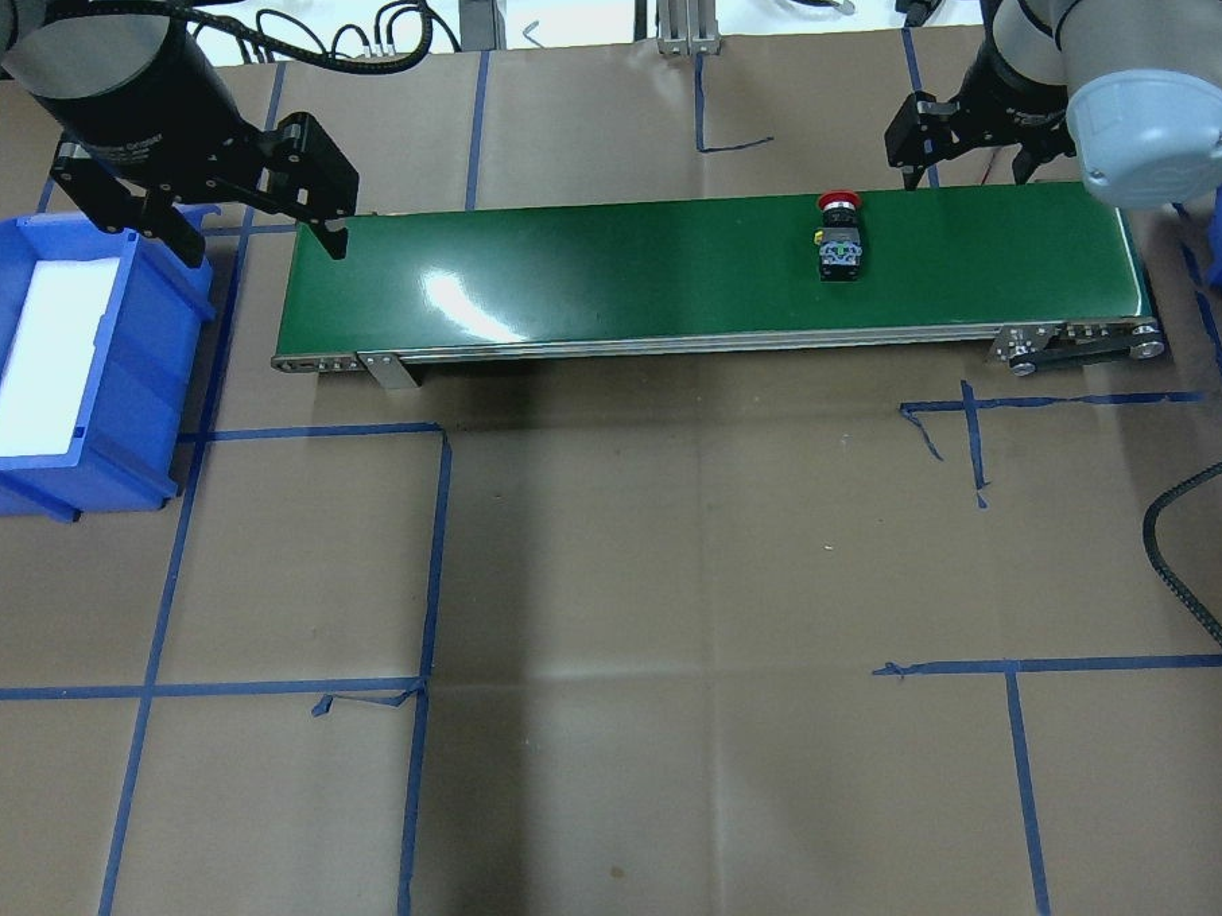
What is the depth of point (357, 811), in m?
0.757
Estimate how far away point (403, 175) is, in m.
1.027
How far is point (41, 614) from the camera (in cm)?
83.9
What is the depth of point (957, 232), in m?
0.871
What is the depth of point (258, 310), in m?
0.958
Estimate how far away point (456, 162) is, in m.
1.031
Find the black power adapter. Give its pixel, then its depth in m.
(483, 23), 1.210 m
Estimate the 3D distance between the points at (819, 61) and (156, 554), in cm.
84.6
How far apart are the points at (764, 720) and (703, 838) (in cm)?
10.2
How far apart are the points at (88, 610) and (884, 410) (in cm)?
74.1
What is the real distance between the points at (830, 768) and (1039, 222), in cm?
52.1
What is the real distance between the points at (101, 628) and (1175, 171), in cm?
89.6
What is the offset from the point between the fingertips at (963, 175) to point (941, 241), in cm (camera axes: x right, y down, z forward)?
0.9, 3.4, 10.1
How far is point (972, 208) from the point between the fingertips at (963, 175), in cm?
11.8
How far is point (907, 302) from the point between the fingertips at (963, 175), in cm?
12.2
